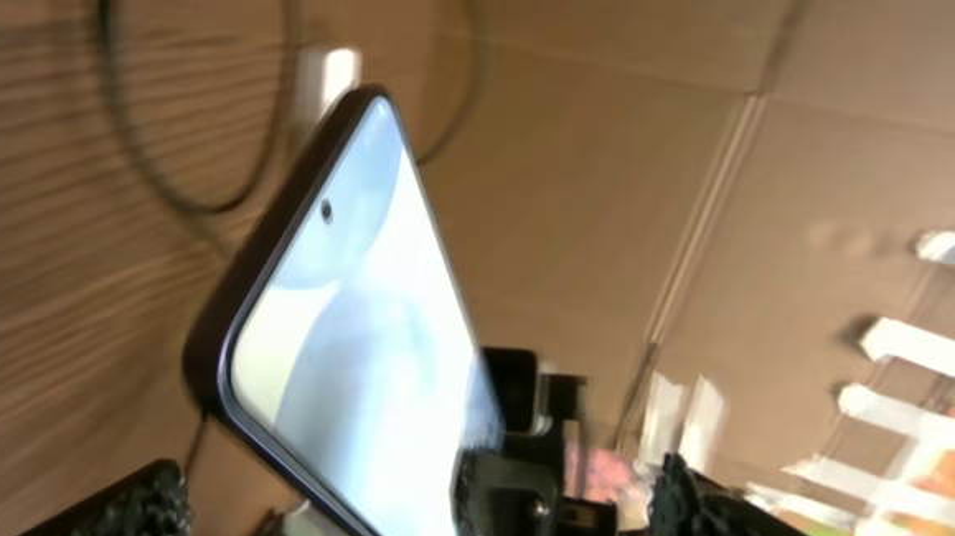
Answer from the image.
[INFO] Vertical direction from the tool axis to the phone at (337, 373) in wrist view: up
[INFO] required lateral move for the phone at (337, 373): left
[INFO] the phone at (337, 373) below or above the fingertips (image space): above
